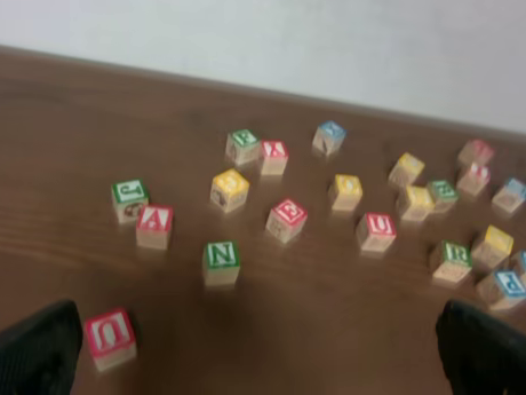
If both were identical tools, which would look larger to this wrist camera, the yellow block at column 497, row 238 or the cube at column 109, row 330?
The cube
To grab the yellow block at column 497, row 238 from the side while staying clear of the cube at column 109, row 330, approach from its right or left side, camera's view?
Right
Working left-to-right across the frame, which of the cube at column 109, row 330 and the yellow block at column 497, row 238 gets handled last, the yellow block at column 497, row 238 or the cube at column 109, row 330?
The yellow block
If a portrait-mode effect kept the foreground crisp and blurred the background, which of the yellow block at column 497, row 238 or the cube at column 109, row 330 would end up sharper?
The cube
